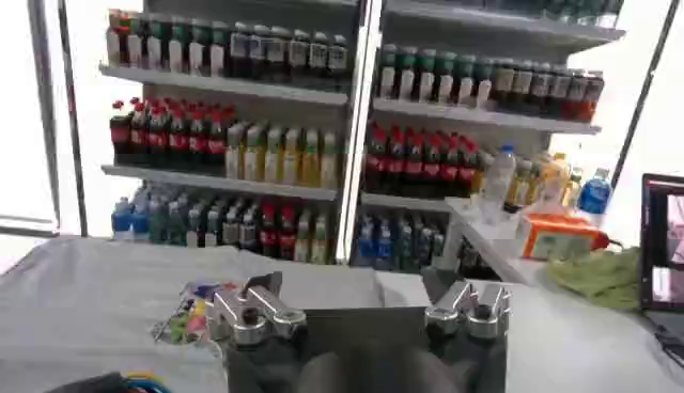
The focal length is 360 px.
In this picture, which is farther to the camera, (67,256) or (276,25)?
(276,25)

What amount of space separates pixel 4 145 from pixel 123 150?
125.4 cm

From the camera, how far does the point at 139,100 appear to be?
141.3 cm

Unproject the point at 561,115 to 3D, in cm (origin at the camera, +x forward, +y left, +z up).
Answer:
(135.0, -83.0, 33.5)

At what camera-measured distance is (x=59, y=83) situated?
6.094ft

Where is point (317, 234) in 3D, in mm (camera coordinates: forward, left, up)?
(1402, 111, -125)

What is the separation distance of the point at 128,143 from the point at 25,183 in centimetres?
127.2

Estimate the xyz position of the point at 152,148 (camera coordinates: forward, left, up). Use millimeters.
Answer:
(1307, 721, 200)

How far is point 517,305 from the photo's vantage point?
59.2cm

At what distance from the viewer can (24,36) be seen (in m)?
1.800

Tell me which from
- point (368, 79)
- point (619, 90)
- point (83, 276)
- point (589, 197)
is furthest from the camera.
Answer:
point (619, 90)

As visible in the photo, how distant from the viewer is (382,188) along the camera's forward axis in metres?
1.384

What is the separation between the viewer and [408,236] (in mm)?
1402

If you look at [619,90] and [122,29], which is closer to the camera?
[122,29]

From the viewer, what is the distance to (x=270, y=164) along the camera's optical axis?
4.385 feet

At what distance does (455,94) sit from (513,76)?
215mm

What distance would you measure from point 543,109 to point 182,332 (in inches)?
55.82

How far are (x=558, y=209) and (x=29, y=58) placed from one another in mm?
2498

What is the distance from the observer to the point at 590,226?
0.780 meters

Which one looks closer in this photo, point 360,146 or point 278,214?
point 360,146

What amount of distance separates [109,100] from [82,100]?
147 millimetres

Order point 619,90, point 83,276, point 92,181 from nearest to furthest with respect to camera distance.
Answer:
point 83,276 < point 619,90 < point 92,181

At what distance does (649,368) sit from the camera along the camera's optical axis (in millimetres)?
479
